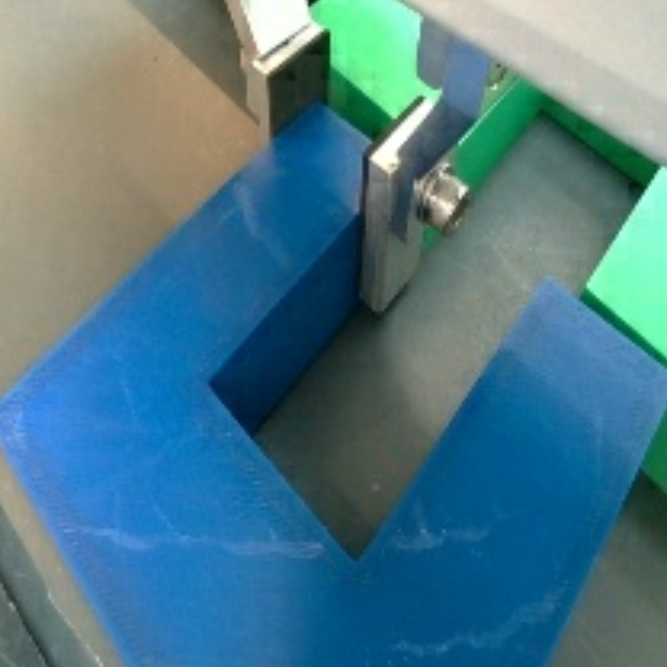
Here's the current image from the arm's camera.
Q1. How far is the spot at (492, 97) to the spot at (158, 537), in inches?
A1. 4.9 inches

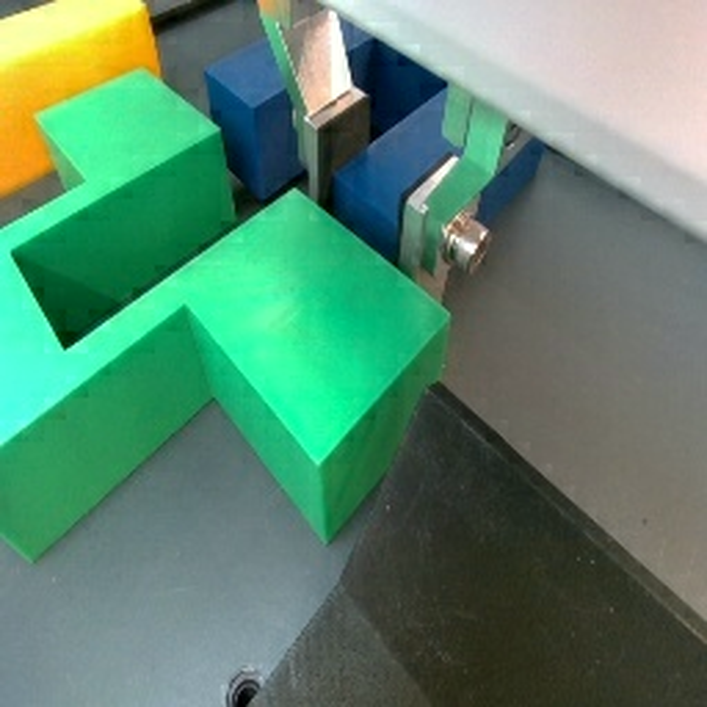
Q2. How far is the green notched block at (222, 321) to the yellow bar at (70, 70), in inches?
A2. 5.9 inches

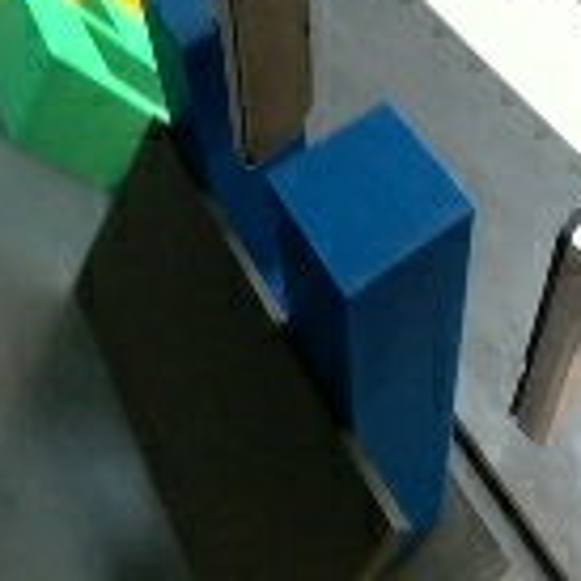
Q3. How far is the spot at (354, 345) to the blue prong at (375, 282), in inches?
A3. 0.4 inches

